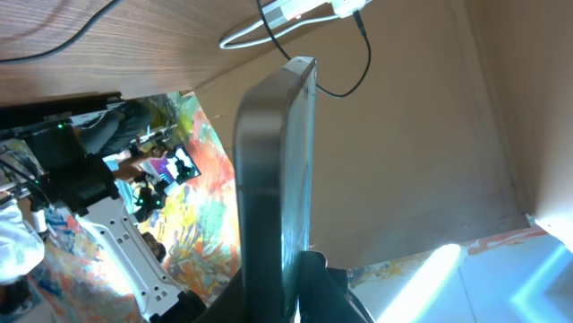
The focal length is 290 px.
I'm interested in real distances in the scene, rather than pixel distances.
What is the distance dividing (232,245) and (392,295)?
153.1 cm

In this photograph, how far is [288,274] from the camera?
0.07 m

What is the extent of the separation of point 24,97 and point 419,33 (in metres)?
0.82

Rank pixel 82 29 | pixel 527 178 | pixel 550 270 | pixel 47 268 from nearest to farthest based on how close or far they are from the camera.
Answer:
pixel 82 29 < pixel 527 178 < pixel 550 270 < pixel 47 268

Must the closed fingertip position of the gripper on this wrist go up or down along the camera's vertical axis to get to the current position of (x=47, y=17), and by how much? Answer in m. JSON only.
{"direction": "up", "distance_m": 0.145}

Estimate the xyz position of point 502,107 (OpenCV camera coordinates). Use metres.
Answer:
(0.555, -0.142, 0.739)

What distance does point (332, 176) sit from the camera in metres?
0.92

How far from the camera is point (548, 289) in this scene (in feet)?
7.96

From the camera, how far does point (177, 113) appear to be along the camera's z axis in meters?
2.47

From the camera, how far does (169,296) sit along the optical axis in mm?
440

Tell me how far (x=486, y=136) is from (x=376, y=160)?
0.966 feet

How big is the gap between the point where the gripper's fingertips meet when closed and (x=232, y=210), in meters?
2.76

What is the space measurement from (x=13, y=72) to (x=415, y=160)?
86.1 cm

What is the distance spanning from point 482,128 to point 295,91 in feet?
2.91

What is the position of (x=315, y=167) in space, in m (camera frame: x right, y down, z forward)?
(0.090, 0.016, 0.918)

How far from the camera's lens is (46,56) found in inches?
10.58

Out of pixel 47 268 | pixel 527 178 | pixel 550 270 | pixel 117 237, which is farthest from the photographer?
pixel 47 268

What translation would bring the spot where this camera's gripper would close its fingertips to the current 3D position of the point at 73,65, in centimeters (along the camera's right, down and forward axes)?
(-24.5, -14.4, 23.5)

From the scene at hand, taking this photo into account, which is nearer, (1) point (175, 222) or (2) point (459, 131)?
(2) point (459, 131)

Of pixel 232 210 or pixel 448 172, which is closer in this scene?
pixel 448 172

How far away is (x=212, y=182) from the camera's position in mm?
2691

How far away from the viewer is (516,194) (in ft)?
2.66

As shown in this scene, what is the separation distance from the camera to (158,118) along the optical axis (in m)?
2.31

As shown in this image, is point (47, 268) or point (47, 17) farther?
point (47, 268)

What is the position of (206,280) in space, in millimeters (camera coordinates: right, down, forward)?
(-856, 1249, 3060)

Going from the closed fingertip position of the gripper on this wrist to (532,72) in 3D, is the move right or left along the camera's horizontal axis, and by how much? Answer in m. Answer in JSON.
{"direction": "right", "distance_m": 0.501}

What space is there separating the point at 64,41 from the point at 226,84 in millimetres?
641
